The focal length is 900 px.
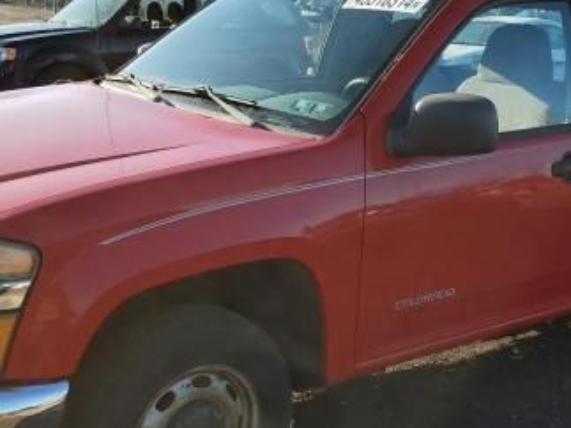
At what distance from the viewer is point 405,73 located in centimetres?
338

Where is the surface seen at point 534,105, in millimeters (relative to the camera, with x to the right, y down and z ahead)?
(1089, -475, 3937)

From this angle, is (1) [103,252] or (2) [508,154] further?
(2) [508,154]

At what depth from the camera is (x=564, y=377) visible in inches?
184

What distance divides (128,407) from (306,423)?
1.44 m

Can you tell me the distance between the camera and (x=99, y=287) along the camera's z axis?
261 centimetres

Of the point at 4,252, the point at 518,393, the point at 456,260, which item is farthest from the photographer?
the point at 518,393

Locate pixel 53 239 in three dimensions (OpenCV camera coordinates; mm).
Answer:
(-643, 72, 2530)

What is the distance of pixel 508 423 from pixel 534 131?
1.35 meters

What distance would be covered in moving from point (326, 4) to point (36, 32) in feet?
24.3

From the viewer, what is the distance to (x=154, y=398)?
287cm

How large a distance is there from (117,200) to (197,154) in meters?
0.41

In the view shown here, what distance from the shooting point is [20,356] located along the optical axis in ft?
8.28

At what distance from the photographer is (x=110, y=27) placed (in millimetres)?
10764

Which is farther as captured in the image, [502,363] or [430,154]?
[502,363]

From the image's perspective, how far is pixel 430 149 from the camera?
126 inches

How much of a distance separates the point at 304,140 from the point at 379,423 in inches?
61.0

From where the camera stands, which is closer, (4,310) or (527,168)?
(4,310)

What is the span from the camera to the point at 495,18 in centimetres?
382

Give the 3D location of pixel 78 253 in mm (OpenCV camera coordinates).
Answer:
(-584, 113, 2570)

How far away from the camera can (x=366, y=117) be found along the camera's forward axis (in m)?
3.26

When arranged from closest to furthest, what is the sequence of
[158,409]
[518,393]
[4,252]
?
[4,252], [158,409], [518,393]

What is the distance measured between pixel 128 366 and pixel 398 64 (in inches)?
59.1
